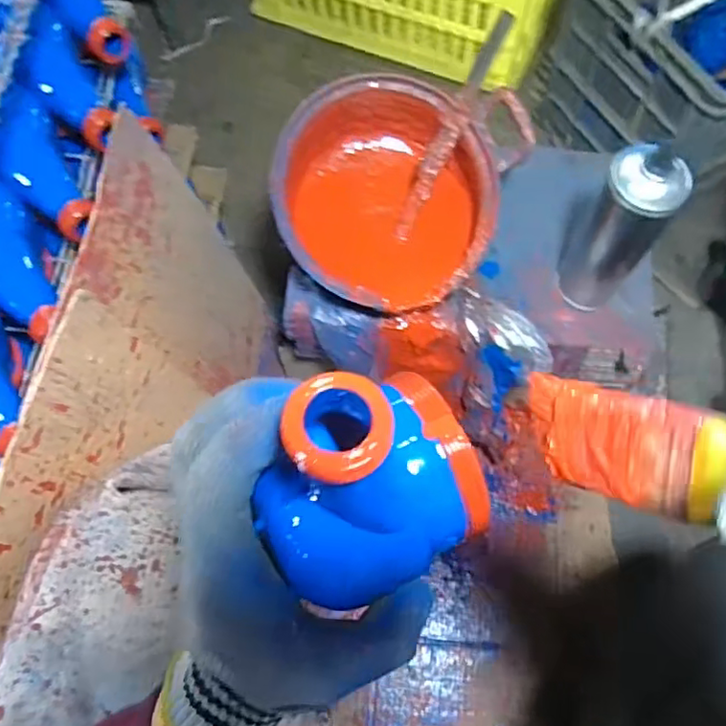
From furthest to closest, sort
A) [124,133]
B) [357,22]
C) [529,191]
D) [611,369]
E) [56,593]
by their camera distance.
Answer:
[357,22], [529,191], [611,369], [124,133], [56,593]

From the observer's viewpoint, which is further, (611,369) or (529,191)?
(529,191)

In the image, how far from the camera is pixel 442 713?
68.6 cm

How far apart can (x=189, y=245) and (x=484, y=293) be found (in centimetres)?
29.2

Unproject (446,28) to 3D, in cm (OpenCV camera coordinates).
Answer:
(14.6, -54.4, 111.8)

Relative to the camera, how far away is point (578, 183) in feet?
2.241

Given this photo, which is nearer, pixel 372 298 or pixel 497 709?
pixel 372 298

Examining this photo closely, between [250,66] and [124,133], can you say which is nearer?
[124,133]

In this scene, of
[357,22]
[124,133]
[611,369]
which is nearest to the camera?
[124,133]

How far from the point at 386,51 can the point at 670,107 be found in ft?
1.817

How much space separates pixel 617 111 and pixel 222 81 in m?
0.691

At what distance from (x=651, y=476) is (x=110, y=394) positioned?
40.3 centimetres

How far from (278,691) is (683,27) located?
42.13 inches

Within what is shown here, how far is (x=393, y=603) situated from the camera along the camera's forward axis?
227mm

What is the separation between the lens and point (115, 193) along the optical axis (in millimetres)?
501

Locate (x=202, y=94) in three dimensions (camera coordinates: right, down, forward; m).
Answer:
(-0.276, -0.457, 1.191)

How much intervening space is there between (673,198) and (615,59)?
0.513 metres

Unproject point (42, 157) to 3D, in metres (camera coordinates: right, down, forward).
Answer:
(-0.248, -0.154, 0.530)

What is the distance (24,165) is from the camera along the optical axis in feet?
1.686

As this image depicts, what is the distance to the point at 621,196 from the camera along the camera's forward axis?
20.33 inches

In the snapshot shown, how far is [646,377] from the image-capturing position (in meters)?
0.899

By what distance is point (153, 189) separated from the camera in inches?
21.60

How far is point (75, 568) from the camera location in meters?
0.375
